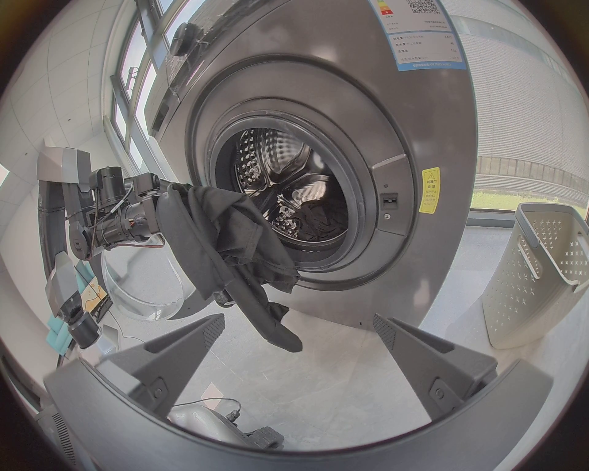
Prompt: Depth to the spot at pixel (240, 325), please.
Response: 0.627m.

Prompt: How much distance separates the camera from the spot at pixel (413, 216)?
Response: 0.164m.

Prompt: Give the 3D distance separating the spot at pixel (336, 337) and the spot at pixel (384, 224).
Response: 0.446m.

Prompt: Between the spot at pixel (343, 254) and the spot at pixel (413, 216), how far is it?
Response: 0.134m.

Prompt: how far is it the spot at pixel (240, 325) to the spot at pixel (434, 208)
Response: 0.760m.

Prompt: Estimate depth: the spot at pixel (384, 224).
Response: 0.198m.

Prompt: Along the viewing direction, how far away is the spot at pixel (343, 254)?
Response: 0.271m.

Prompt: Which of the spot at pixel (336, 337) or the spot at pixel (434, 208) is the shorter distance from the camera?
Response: The spot at pixel (434, 208).

